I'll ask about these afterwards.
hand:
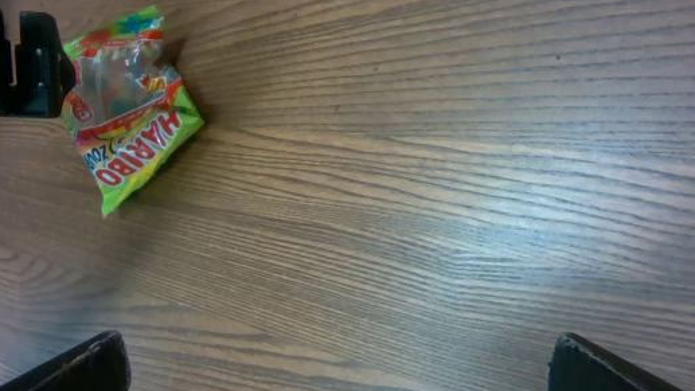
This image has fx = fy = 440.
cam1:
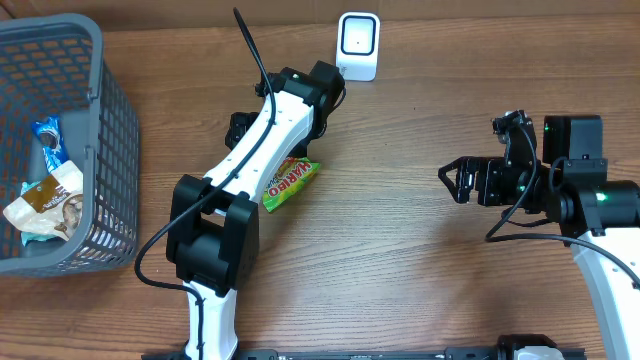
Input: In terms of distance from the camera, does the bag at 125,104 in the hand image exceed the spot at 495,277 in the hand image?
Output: Yes
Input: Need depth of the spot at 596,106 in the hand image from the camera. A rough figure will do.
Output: Approx. 27 cm
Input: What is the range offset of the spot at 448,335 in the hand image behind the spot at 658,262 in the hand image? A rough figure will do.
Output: Approx. 4 cm
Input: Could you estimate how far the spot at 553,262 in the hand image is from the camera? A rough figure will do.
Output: Approx. 27 cm
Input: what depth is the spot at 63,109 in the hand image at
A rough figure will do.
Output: Approx. 38 cm
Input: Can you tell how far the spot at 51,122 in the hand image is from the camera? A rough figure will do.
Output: Approx. 50 cm
